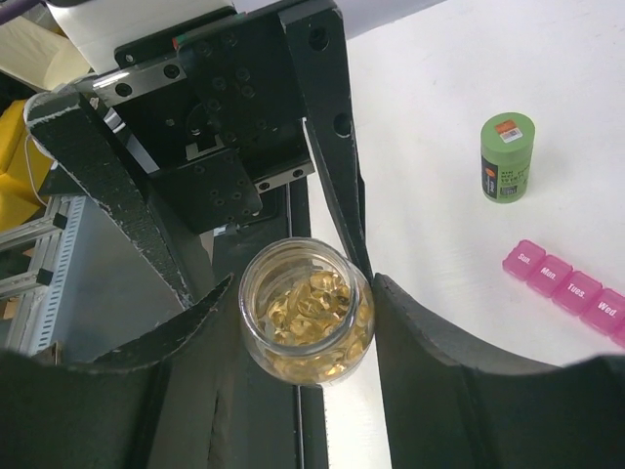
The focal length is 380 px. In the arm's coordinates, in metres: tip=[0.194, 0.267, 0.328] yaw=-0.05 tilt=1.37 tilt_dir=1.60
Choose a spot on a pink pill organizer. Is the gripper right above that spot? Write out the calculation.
Pink pill organizer: pixel (576, 292)
Going straight down, the gripper lands at: (321, 294)
Error right in the image ≈ 0.162 m
Error up in the image ≈ 0.069 m
Image right, in the arm's axes = (cos(yaw), sin(yaw)) = (cos(-0.05), sin(-0.05)) = (0.999, -0.050)
Image up, in the arm's axes = (-sin(yaw), cos(yaw)) = (0.050, 0.999)
Move = error right × image right + error up × image up = 0.162 × (0.999, -0.050) + 0.069 × (0.050, 0.999) = (0.165, 0.061) m
Goal = tip + move = (0.194, 0.267) + (0.165, 0.061) = (0.359, 0.328) m
Distance to move = √(0.165² + 0.061²) = 0.176 m
Lined up (within 0.02 m)? 0.176 ≥ 0.02, so no
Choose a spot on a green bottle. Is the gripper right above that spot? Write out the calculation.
Green bottle: pixel (509, 134)
Going straight down, the gripper lands at: (321, 294)
Error right in the image ≈ 0.127 m
Error up in the image ≈ 0.211 m
Image right, in the arm's axes = (cos(yaw), sin(yaw)) = (cos(-0.05), sin(-0.05)) = (0.999, -0.050)
Image up, in the arm's axes = (-sin(yaw), cos(yaw)) = (0.050, 0.999)
Move = error right × image right + error up × image up = 0.127 × (0.999, -0.050) + 0.211 × (0.050, 0.999) = (0.137, 0.204) m
Goal = tip + move = (0.194, 0.267) + (0.137, 0.204) = (0.331, 0.471) m
Distance to move = √(0.137² + 0.204²) = 0.246 m
Lined up (within 0.02 m)? 0.246 ≥ 0.02, so no
